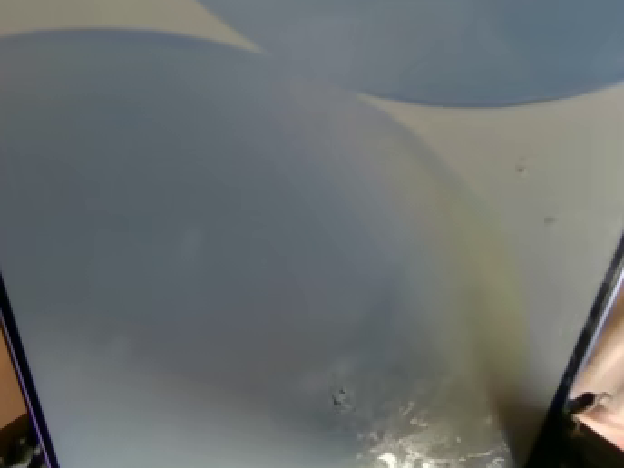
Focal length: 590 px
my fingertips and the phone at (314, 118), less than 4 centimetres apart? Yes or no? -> no
